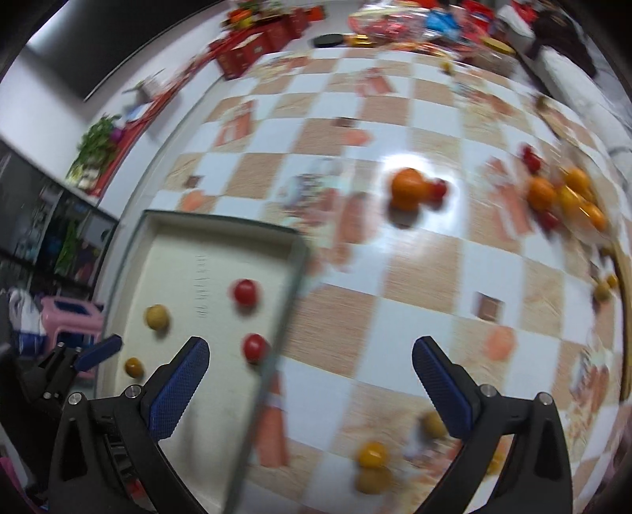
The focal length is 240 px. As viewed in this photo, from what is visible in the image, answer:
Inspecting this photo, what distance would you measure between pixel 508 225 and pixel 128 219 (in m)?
1.672

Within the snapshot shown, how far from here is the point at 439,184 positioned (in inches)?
7.03

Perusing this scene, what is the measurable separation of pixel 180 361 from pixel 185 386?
0.011 metres

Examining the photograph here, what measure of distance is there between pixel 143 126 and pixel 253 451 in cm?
166.3

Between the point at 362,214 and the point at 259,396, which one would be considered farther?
the point at 362,214

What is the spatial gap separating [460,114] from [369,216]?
0.669 ft

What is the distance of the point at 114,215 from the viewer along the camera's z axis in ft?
3.502

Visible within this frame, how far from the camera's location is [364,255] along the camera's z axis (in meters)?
0.194

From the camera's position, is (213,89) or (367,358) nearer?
(367,358)

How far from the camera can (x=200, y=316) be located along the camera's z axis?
20.7 cm

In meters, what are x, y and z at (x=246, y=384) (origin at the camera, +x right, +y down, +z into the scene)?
(-0.053, 0.094, 0.180)

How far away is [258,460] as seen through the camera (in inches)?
6.25

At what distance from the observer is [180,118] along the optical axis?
1270 mm

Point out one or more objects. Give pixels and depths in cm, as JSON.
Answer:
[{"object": "large orange", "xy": [409, 187], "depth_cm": 17.1}]

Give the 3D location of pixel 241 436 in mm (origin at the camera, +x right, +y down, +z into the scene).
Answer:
(-59, 142, 166)

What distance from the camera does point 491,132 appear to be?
19.7cm

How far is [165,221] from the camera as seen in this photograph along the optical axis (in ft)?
0.800

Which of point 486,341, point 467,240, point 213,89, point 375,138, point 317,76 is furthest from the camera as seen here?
point 213,89
